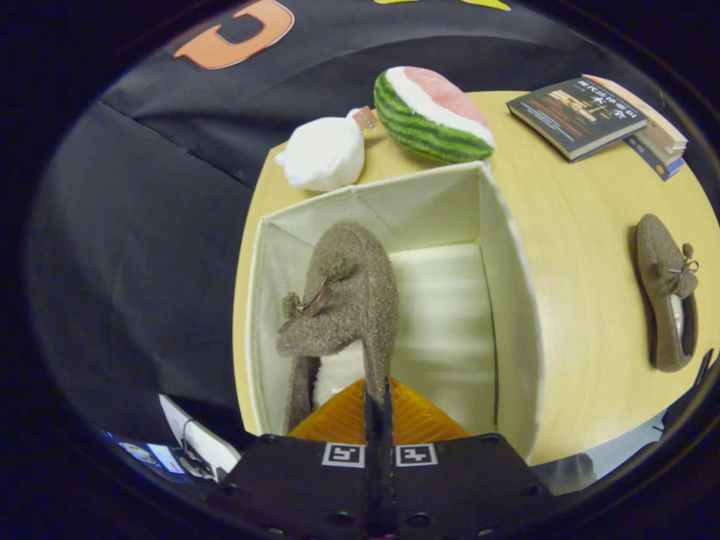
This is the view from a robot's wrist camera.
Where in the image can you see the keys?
I don't see any keys in this image.
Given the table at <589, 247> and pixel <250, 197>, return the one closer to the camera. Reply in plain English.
Depth-wise, of the table at <589, 247> and pixel <250, 197>, the nearer is the table at <589, 247>.
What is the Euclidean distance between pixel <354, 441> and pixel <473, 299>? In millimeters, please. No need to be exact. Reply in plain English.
The 3D distance between pixel <354, 441> and pixel <473, 299> comes to 224 millimeters.
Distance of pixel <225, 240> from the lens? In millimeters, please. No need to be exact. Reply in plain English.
From the viewpoint of this photo, pixel <225, 240> is 811 millimeters away.
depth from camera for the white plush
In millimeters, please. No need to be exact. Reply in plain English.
The white plush appears at a camera distance of 319 millimeters.
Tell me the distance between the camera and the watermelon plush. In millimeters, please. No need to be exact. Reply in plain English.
Looking through the camera, the watermelon plush is about 231 millimeters away.
